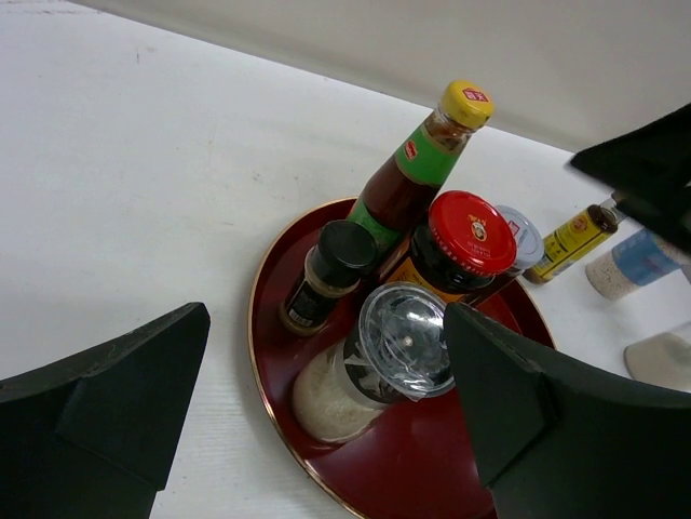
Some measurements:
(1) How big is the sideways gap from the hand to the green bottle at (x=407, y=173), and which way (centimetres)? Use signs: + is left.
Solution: -5.3
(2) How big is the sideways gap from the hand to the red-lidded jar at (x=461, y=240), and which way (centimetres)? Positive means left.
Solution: -8.3
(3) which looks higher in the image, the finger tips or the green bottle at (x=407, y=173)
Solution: the green bottle at (x=407, y=173)
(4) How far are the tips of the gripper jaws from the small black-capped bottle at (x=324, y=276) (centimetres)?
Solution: 12.4
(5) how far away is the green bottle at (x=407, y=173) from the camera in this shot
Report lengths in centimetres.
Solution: 29.3
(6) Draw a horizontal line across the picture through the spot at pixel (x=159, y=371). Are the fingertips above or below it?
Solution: above
